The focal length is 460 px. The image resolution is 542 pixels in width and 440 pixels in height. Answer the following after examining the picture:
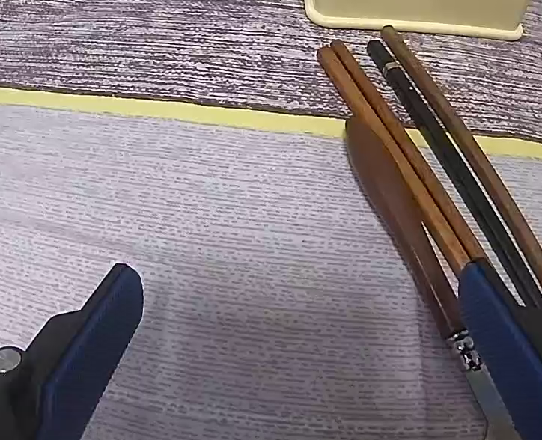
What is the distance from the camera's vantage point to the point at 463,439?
0.121 metres

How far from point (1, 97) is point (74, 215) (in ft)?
0.295

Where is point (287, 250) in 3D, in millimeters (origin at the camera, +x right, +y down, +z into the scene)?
(5, 10, 158)

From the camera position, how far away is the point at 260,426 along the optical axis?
126 millimetres

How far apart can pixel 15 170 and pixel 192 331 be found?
10.4cm

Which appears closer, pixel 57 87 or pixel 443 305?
pixel 443 305

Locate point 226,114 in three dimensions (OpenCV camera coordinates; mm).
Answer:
(-19, -44, 191)

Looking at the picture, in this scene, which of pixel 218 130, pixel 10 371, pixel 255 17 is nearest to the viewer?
pixel 10 371

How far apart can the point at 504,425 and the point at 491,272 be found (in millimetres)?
59

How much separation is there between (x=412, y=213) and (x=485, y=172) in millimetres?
43

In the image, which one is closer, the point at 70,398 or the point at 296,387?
the point at 70,398

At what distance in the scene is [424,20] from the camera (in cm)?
22.5

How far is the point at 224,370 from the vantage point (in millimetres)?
135

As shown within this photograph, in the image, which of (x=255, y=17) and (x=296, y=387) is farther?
(x=255, y=17)

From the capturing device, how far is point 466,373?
0.433 ft

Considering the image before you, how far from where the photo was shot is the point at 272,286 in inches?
5.92

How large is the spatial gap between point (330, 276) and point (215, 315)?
0.040 meters

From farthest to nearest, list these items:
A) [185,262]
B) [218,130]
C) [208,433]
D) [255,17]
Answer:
[255,17], [218,130], [185,262], [208,433]

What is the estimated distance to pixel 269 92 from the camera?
200mm

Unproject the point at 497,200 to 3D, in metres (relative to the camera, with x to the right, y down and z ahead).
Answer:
(0.089, -0.005, 0.165)

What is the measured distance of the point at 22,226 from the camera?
0.521 ft

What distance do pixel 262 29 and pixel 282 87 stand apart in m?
0.047

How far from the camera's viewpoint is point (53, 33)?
0.224 m
